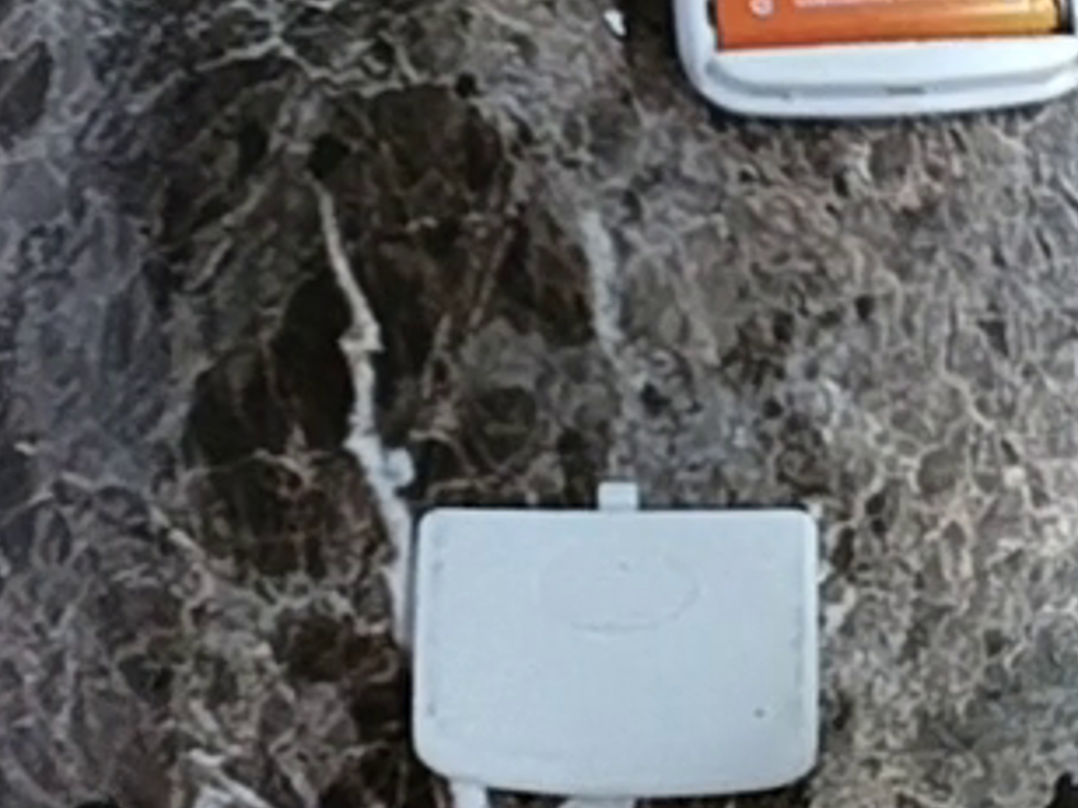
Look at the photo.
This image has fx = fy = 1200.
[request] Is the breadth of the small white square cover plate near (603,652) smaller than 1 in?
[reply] nope
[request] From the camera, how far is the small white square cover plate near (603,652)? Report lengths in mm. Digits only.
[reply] 137
